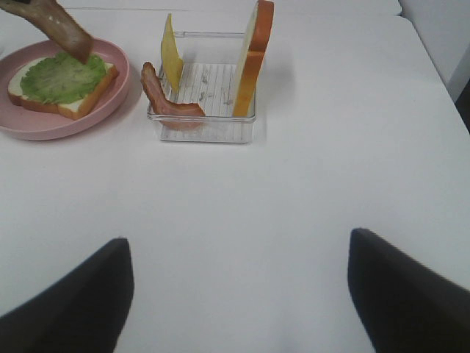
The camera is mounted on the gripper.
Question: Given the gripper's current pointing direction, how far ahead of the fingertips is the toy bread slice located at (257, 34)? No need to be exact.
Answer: Approx. 33 centimeters.

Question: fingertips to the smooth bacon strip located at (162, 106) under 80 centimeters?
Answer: yes

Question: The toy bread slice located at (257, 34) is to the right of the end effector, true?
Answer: yes

